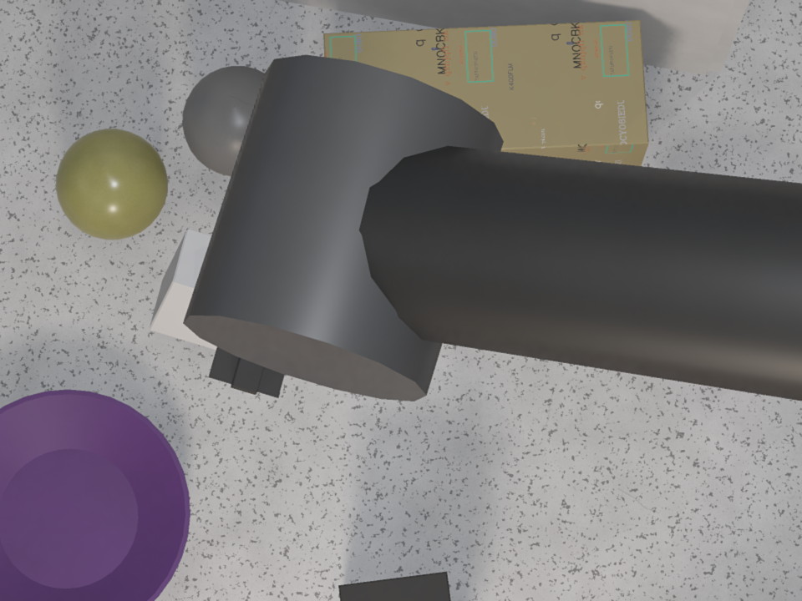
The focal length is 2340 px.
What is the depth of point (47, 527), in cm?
138.4
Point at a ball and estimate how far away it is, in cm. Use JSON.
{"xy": [111, 184], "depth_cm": 136.5}
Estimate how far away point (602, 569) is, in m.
1.38
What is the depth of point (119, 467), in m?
1.39
